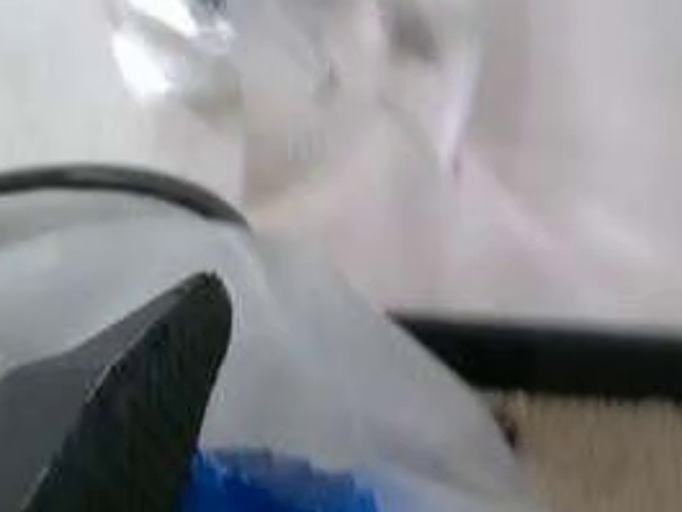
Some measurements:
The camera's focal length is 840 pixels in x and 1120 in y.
Looking at this photo, what's the depth of the surface at [397, 209]?
approximately 59.3 centimetres
What's the depth of the surface at [477, 176] in this frame?
approximately 56.3 centimetres
Taking 24 centimetres as the threshold, is the surface at [397, 201] beyond it from the camera? Yes or no?
yes
I want to know how far the surface at [276, 65] is from the camera.
approximately 57.2 centimetres
What is the true 3D distance from the surface at [397, 201] to the surface at [477, 176]?
approximately 6.1 centimetres
What's the depth of the surface at [585, 436] in this frame?
approximately 57.7 centimetres
In this picture, how far from the camera is the surface at [189, 45]?
approximately 58.5 centimetres
depth from camera for the surface at [564, 508]
approximately 54.2 centimetres
